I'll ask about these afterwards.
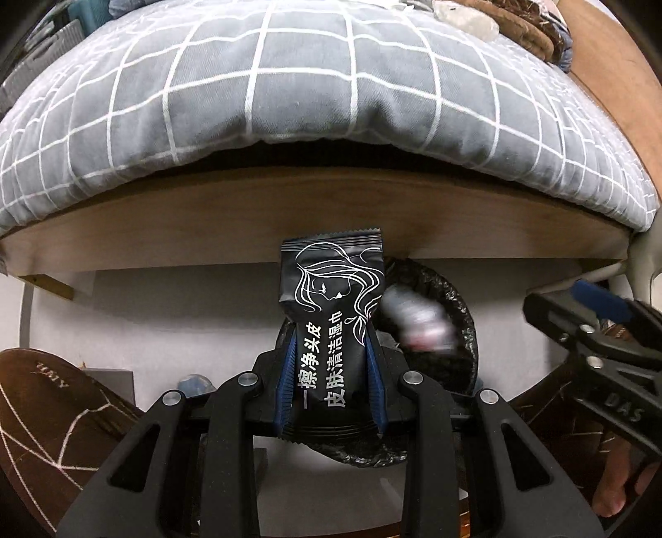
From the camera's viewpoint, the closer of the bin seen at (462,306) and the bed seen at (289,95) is the bed.
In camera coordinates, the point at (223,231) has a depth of 24.0 cm.
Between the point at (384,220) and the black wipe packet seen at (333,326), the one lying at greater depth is the point at (384,220).
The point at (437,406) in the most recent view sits 6.2 cm from the camera.
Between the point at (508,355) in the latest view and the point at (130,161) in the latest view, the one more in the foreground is the point at (130,161) in the latest view.
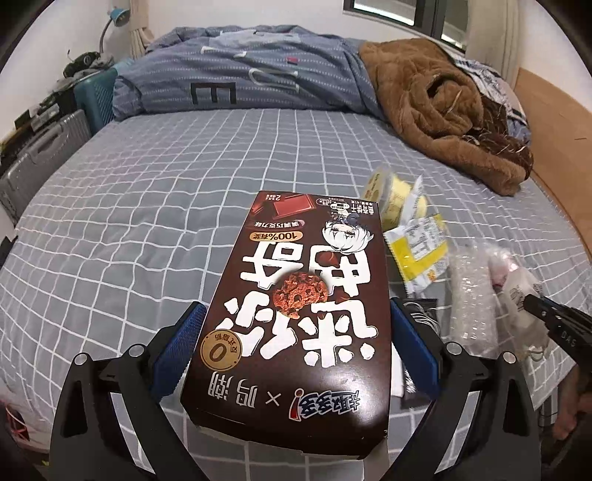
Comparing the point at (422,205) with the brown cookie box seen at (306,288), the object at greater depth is the point at (422,205).
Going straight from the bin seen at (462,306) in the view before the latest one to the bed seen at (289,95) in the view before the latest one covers 34.0 cm.
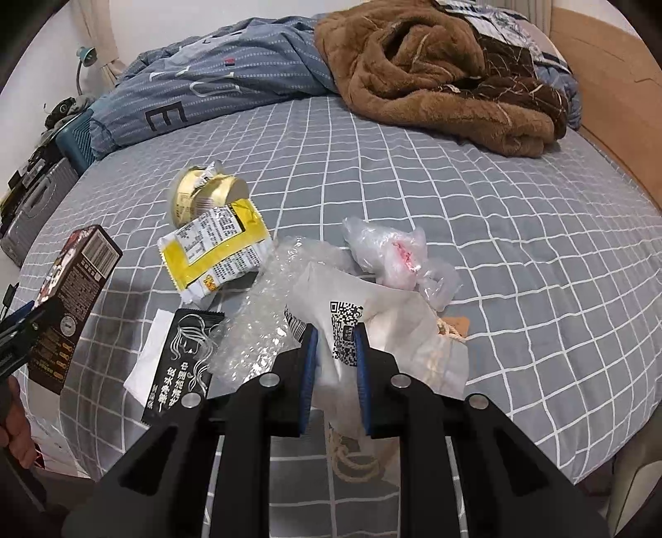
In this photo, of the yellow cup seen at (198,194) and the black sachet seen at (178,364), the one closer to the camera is the black sachet.
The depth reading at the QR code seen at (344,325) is 11.6 cm.
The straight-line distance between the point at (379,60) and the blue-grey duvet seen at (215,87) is 46.3 cm.
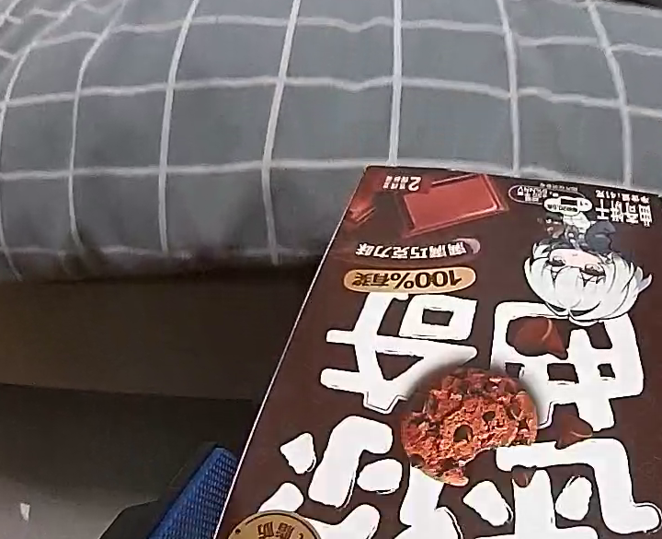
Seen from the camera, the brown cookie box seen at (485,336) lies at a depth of 11.8 cm.
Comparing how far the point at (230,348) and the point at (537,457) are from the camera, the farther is the point at (230,348).
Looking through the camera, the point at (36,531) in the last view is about 61.8 cm away.
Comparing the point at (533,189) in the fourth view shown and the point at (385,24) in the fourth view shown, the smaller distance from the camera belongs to the point at (533,189) in the fourth view shown.
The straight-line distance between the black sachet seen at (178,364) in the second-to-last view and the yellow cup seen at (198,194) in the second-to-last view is 16.1 cm.
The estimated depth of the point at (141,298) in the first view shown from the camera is 51.9 cm.
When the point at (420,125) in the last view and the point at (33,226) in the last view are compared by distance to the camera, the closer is the point at (420,125) in the last view.
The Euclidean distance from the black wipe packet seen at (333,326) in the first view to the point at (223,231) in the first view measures 17.9 cm.
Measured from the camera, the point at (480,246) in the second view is 25.8 cm away.
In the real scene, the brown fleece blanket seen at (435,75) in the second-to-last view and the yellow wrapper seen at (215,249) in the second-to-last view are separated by 56.9 cm, point to point.
